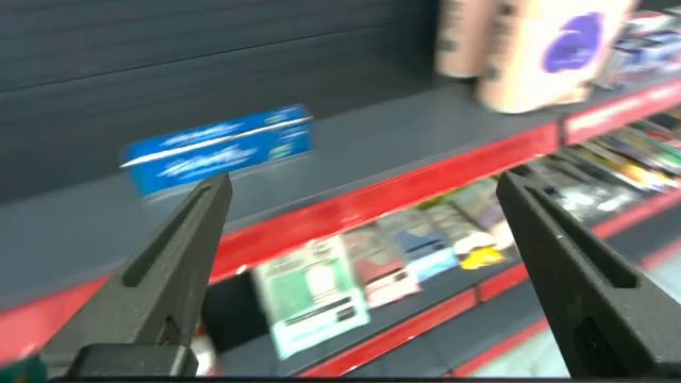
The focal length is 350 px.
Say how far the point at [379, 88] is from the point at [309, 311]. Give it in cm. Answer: 41.8
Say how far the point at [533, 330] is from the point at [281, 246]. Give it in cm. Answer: 108.0
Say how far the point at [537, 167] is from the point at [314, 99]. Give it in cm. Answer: 65.5
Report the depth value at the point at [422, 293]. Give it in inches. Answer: 29.7
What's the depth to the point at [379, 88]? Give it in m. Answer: 0.537
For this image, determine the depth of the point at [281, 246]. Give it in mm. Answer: 368
